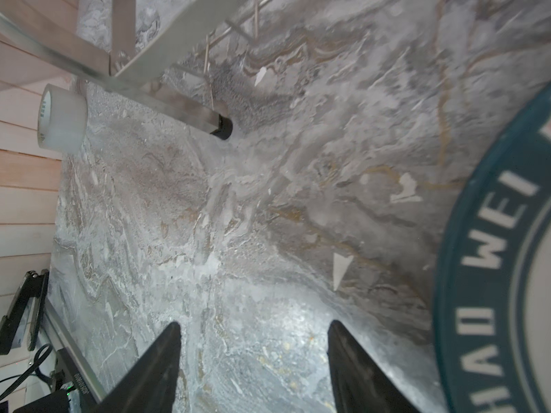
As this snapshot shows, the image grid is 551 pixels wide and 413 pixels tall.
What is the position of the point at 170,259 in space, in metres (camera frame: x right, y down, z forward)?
(-0.100, 0.047, 0.210)

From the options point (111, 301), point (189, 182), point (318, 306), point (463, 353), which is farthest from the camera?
point (111, 301)

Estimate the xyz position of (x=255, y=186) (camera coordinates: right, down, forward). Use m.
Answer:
(-0.015, -0.013, 0.162)

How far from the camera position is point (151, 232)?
0.23m

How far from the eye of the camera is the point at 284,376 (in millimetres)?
143

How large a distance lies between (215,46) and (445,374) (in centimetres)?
23.9

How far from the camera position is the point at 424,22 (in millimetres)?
114

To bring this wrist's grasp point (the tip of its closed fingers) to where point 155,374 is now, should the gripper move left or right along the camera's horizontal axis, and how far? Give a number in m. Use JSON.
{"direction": "left", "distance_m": 0.024}

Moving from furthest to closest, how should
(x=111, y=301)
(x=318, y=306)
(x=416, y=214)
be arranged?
(x=111, y=301) → (x=318, y=306) → (x=416, y=214)

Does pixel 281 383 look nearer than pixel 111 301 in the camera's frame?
Yes

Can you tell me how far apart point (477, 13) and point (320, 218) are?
0.11m

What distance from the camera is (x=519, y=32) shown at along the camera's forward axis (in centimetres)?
9.9

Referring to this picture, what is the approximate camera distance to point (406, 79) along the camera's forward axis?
0.384 feet

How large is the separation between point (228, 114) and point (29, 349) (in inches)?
24.84

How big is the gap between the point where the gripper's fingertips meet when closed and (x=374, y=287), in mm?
65

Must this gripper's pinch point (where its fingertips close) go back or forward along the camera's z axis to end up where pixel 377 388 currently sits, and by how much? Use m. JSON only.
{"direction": "back", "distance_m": 0.030}

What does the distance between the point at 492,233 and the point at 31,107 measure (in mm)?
700

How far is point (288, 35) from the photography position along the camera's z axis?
153mm

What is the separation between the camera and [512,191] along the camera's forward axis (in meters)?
0.09

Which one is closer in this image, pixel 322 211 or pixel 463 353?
pixel 463 353

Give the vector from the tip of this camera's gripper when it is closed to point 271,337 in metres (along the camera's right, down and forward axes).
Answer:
(0.007, 0.029, 0.055)

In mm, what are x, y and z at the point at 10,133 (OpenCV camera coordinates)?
(-527, -136, 406)

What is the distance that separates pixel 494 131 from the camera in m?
0.10

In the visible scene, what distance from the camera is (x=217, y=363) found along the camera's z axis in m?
0.17

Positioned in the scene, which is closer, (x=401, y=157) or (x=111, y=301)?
(x=401, y=157)

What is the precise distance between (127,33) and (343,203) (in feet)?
0.46

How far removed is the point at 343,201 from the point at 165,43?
108 millimetres
